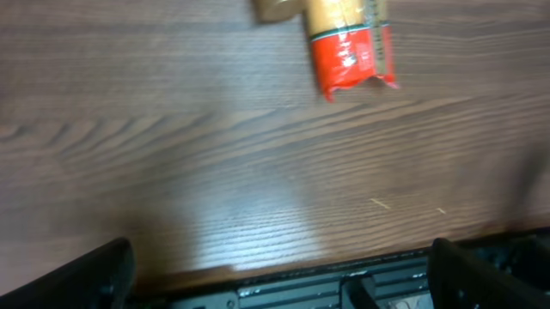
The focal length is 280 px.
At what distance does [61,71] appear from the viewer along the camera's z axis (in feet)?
0.865

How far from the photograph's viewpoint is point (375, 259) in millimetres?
378

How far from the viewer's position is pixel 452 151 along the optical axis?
36.7 cm

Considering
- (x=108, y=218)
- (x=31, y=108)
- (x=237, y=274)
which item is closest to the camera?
(x=31, y=108)

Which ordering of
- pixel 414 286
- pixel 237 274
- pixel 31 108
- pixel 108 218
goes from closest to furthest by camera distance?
pixel 31 108
pixel 108 218
pixel 237 274
pixel 414 286

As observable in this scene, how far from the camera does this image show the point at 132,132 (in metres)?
0.287

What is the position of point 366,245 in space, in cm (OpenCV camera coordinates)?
(12.0, 12.0, 37.2)

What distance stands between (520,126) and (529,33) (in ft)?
0.390

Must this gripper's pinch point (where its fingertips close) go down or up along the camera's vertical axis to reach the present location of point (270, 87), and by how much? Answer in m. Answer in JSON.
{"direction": "up", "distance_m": 0.108}

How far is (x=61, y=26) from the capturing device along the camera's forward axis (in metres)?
0.256

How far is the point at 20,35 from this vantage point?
25.2cm

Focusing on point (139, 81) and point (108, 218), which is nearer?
point (139, 81)

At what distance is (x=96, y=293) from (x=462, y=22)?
423mm

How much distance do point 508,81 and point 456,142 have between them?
10.3 cm

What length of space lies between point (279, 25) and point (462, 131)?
27.3cm

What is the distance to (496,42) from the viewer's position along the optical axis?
0.345m

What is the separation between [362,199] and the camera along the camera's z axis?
0.356 metres

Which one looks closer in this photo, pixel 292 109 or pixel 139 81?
pixel 139 81

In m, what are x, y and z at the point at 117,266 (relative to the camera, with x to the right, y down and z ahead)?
(-0.049, 0.034, 0.085)

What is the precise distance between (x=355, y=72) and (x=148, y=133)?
22.3 centimetres

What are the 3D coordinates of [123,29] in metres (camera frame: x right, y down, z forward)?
(-0.147, -0.121, 0.266)

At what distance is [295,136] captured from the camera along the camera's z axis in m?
0.322

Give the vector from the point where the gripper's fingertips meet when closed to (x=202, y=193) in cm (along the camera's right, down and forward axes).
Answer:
(-8.3, 1.0, 22.0)

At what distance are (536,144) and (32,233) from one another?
2.099 ft

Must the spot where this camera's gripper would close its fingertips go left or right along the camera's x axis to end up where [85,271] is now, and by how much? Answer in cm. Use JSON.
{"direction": "left", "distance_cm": 4.9}

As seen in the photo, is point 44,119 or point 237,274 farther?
point 237,274

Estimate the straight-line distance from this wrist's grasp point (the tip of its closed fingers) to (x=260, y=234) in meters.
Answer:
0.253
